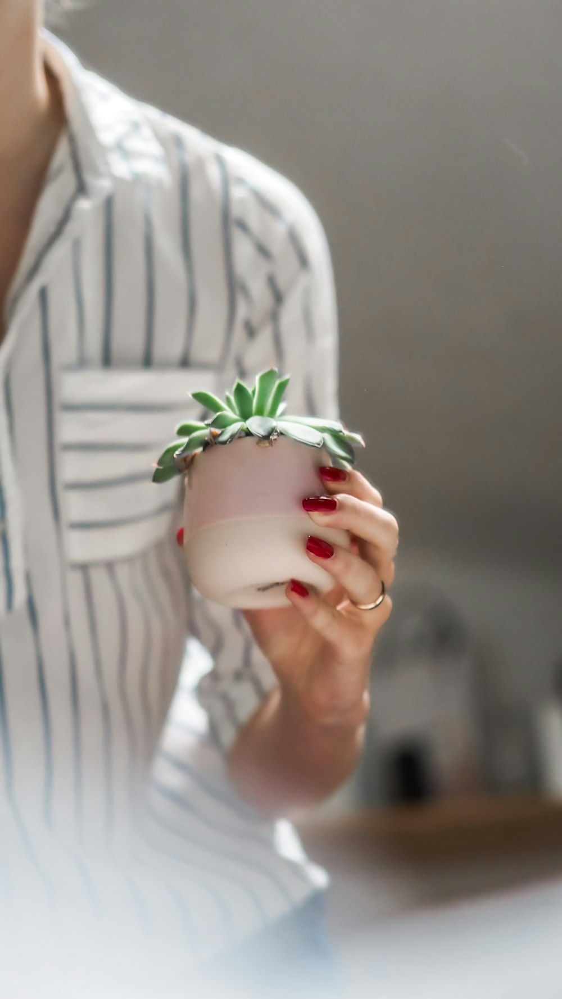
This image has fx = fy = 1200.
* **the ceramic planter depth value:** 0.573 m
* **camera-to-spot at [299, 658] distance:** 0.657 m
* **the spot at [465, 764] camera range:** 0.849 m
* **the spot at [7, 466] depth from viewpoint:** 0.773 m
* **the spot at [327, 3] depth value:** 0.804 m
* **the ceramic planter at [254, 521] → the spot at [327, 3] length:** 0.415 m
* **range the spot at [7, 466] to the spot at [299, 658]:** 0.244 m
